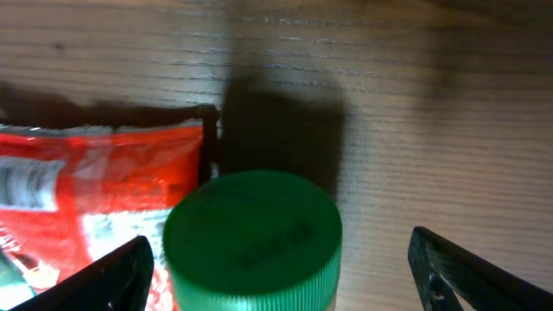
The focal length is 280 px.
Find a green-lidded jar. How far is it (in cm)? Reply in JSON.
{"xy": [252, 232], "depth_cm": 9.4}
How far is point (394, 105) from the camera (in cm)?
11.0
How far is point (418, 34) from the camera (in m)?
0.10
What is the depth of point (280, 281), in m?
0.08
